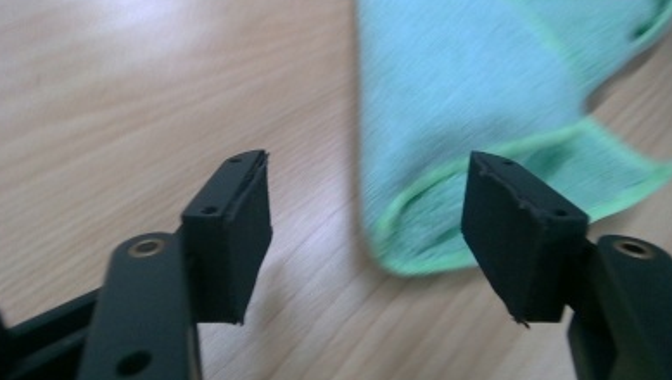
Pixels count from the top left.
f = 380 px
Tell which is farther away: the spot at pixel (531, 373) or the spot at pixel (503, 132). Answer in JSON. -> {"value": "spot at pixel (503, 132)"}
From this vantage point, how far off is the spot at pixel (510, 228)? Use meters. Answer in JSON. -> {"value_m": 0.083}
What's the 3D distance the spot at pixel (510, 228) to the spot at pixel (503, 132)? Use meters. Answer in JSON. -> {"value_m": 0.094}
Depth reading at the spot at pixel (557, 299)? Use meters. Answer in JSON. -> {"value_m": 0.077}
